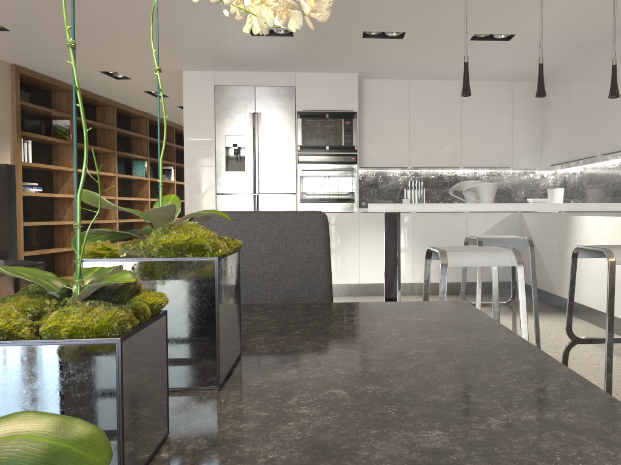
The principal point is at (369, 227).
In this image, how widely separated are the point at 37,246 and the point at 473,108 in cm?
534

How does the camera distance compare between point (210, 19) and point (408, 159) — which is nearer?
point (210, 19)

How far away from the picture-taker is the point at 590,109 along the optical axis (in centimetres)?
515

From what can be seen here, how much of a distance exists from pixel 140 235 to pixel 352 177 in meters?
4.18

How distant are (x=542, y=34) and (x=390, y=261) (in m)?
3.11

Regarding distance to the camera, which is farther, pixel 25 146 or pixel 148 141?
pixel 148 141

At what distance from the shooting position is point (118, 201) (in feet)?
26.0

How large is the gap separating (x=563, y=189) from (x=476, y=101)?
1.43m

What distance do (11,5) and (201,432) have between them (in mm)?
4648

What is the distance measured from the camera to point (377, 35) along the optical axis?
4.74m

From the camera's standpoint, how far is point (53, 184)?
6488 millimetres

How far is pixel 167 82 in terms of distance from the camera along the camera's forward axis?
628 cm

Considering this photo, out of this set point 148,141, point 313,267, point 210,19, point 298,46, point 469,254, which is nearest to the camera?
point 313,267

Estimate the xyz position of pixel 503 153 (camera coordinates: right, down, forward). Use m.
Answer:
(1.60, -0.88, 6.33)

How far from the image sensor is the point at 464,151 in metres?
6.29

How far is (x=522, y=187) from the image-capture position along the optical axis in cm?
670

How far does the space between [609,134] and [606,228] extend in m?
1.09

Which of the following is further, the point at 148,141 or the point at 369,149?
the point at 148,141

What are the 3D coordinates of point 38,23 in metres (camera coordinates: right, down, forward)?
(-2.68, -1.65, 4.33)

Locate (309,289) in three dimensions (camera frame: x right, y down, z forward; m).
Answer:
(-0.16, 0.16, 1.42)

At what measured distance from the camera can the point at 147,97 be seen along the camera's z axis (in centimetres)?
710

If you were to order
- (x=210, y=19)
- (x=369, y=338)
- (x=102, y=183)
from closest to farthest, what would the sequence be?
(x=369, y=338), (x=210, y=19), (x=102, y=183)

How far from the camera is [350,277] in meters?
5.98
